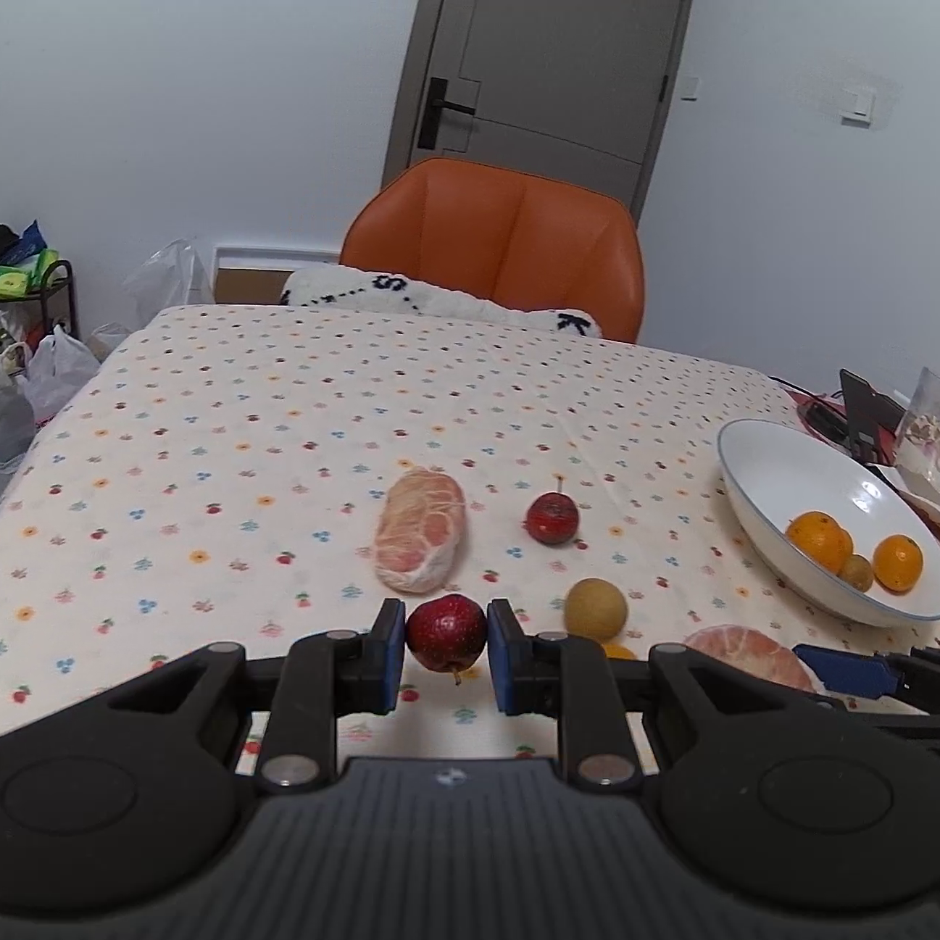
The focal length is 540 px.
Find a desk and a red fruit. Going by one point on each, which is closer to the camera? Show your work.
Desk: at (201, 434), depth ≈ 28.0 cm
Red fruit: at (446, 632), depth ≈ 14.0 cm
Comparison: 14.0 < 28.0
Closer: red fruit
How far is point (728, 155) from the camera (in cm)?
118.4
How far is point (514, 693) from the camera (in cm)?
10.3
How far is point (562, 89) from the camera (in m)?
1.343
